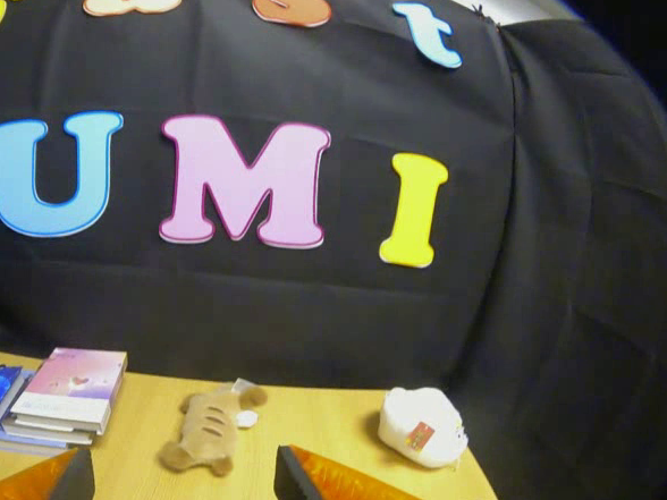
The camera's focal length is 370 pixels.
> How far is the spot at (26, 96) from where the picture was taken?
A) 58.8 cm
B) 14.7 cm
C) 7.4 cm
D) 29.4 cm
A)
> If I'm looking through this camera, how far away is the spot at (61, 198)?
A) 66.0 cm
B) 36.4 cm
A)
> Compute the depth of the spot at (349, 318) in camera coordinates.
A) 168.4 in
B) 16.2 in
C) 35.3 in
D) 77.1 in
C)
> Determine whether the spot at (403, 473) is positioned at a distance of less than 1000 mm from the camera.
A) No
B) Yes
B)
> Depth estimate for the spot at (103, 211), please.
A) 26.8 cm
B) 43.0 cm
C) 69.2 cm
C)
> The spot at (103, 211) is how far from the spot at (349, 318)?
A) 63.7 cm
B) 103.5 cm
A)
